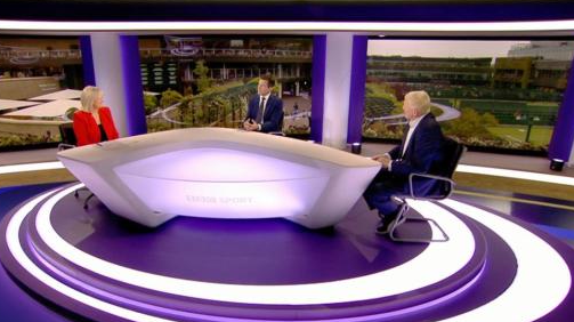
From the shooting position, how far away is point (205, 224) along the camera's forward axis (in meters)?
3.21

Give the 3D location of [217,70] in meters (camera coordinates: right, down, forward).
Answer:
(-1.48, -1.91, 7.24)

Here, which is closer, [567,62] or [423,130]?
[423,130]

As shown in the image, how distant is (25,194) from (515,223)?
6.19m

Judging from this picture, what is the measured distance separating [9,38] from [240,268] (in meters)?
6.86

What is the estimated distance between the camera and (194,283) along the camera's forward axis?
2338 millimetres

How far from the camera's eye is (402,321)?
7.22 ft

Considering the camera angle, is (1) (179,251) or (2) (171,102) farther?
(2) (171,102)

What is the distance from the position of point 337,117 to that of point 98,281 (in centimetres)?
555

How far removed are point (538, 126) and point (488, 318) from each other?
19.7 feet

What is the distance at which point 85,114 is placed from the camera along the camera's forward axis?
12.2ft

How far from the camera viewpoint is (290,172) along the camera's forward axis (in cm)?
281

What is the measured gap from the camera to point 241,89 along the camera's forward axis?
742cm

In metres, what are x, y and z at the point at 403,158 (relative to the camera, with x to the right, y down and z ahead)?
(1.03, -0.02, 3.10)

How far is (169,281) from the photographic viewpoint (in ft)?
7.71

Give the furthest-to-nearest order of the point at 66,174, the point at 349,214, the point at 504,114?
the point at 504,114, the point at 66,174, the point at 349,214

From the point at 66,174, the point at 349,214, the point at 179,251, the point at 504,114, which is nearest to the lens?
the point at 179,251

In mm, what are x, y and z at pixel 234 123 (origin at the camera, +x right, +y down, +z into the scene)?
(-1168, -816, 7572)

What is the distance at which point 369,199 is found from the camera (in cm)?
314

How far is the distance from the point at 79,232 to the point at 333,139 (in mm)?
5147

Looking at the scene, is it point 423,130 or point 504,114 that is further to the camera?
point 504,114

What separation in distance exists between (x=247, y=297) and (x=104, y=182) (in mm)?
1528

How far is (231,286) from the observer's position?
91.6 inches
